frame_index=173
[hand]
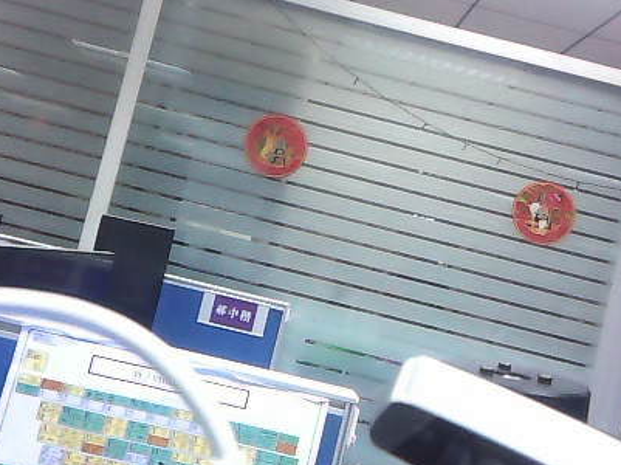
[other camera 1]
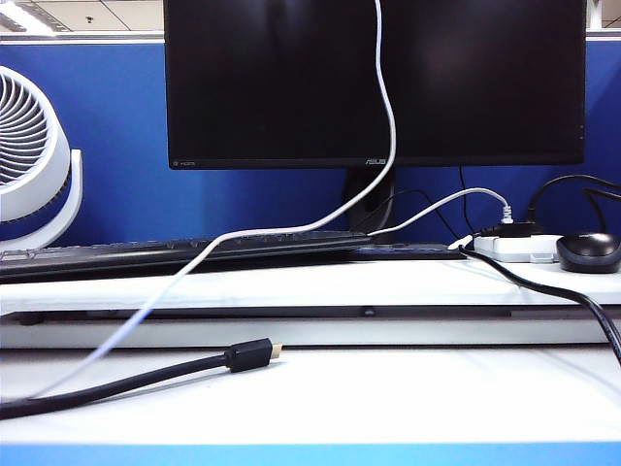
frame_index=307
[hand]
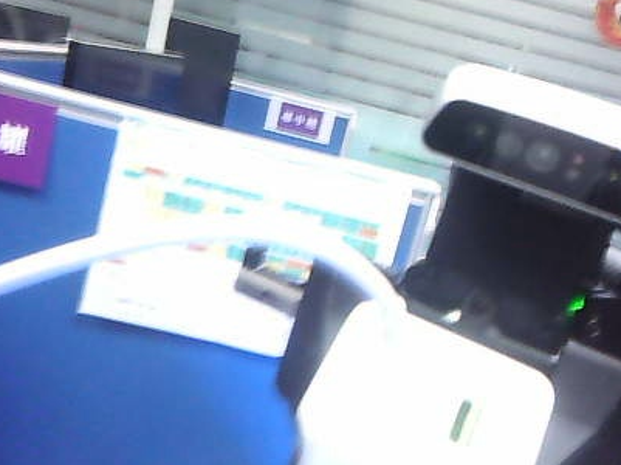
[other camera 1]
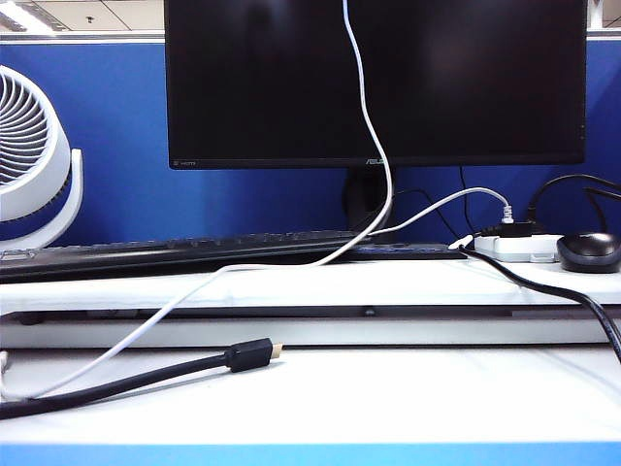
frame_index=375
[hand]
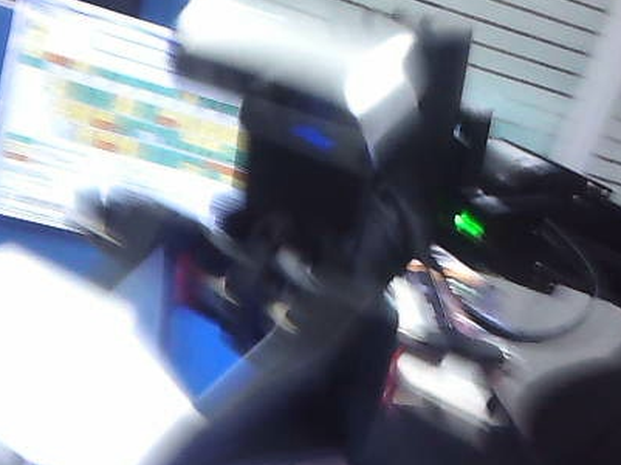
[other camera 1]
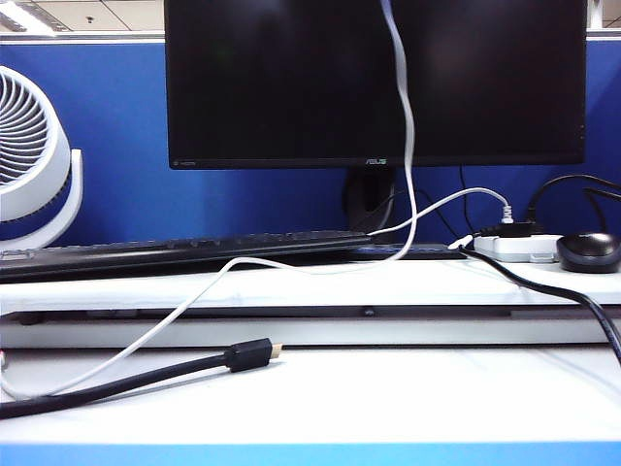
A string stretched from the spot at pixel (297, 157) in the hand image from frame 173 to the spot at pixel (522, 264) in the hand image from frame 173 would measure 1.9 feet.
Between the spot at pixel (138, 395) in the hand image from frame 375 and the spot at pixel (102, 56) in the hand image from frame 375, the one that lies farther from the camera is the spot at pixel (102, 56) in the hand image from frame 375.
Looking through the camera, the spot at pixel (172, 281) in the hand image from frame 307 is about 2.2 feet away.
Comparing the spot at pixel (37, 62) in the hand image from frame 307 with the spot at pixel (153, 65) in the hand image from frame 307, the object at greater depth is the spot at pixel (153, 65) in the hand image from frame 307.
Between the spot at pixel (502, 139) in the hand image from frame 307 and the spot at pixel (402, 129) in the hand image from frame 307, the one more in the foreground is the spot at pixel (502, 139) in the hand image from frame 307.
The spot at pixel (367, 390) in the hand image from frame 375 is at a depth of 0.7 feet.
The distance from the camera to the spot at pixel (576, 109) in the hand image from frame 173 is 5.3 feet.
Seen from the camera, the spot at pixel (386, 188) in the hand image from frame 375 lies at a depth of 0.7 feet.
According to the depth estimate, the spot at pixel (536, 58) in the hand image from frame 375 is 5.2 feet from the camera.
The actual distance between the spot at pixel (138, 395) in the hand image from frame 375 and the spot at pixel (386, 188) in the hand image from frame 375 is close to 0.3 feet.
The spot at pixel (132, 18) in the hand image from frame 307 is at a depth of 5.2 feet.
